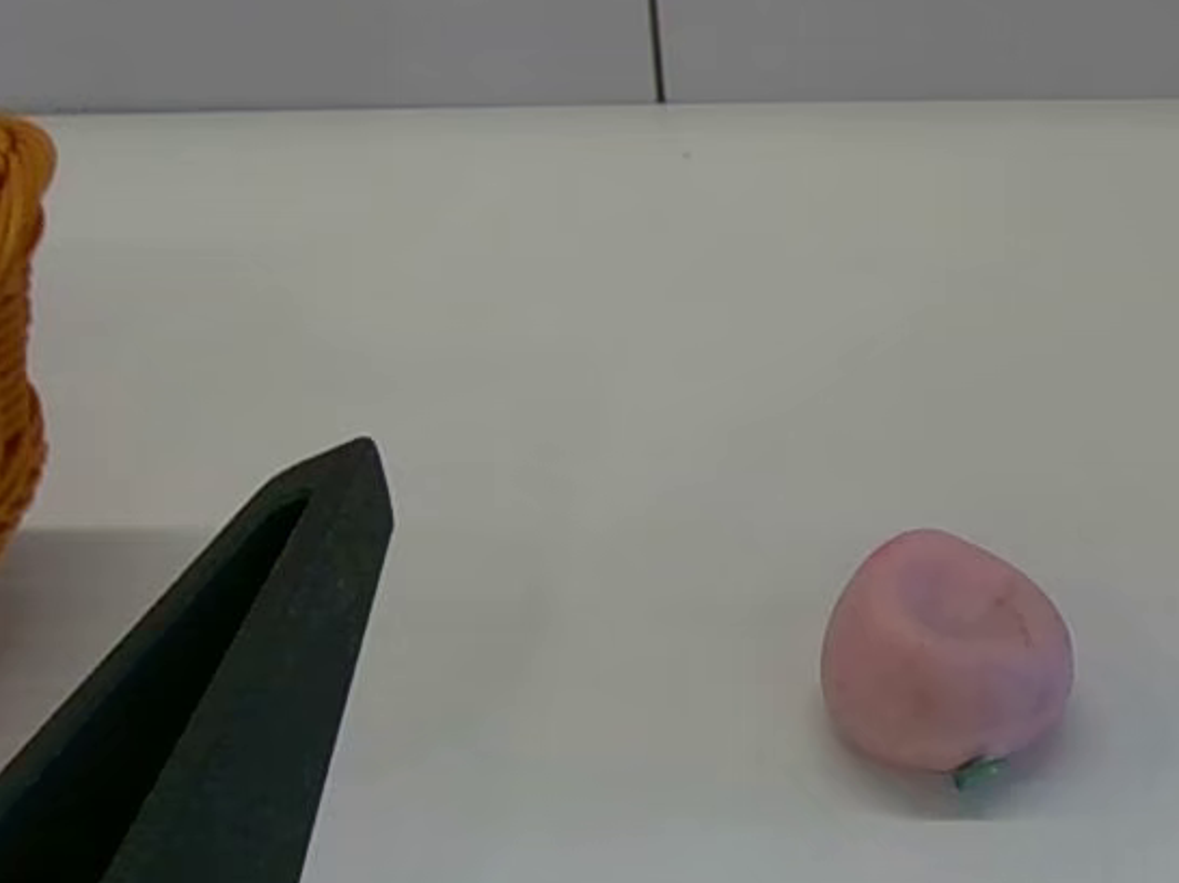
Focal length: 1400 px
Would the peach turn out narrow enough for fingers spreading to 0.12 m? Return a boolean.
true
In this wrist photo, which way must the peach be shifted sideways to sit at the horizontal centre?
left
